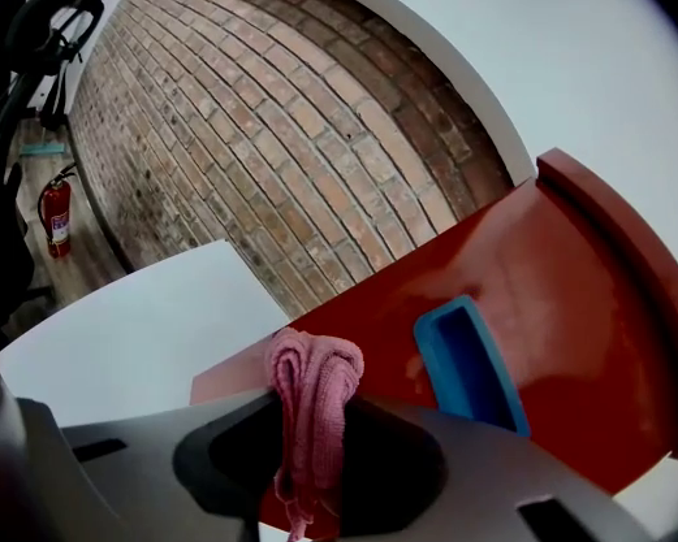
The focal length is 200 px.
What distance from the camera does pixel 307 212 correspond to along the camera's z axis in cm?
47.8

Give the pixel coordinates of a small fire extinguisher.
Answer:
(56, 209)

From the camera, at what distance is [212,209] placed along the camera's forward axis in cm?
51.5

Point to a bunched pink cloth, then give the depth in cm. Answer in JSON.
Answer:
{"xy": [315, 397], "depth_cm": 7.8}

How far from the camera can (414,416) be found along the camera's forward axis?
0.06 m

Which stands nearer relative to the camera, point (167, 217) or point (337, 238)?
point (337, 238)

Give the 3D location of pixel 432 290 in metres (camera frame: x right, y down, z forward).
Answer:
(0.055, 0.011, 0.111)

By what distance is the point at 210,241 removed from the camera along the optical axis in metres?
0.55

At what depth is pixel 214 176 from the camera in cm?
47.7

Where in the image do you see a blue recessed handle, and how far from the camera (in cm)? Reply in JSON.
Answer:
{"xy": [469, 365], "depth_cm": 7.9}

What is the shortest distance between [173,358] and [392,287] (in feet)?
1.22

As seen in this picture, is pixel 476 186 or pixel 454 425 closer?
pixel 454 425

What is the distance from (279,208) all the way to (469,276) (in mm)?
474

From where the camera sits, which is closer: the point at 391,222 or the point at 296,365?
the point at 296,365

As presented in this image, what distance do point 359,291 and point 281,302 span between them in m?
0.48

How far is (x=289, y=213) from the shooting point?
1.597ft

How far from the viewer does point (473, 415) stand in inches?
2.62

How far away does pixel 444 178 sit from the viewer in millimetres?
400

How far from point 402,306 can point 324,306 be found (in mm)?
62

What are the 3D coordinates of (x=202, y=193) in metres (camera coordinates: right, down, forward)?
(-0.409, -0.247, 0.501)
